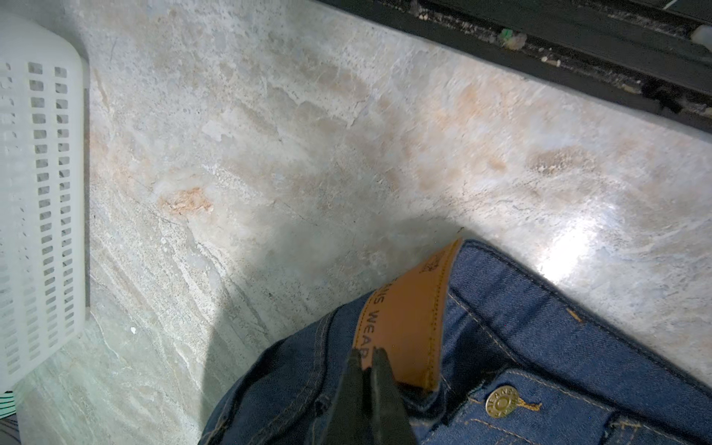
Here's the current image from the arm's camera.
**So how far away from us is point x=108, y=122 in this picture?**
about 20.7 centimeters

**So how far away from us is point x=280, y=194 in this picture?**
about 17.6 centimeters

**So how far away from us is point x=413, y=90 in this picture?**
about 13.9 centimeters

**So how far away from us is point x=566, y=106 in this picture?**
about 12.1 centimeters

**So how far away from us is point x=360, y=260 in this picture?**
about 16.9 centimeters

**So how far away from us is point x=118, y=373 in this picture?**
about 28.3 centimeters

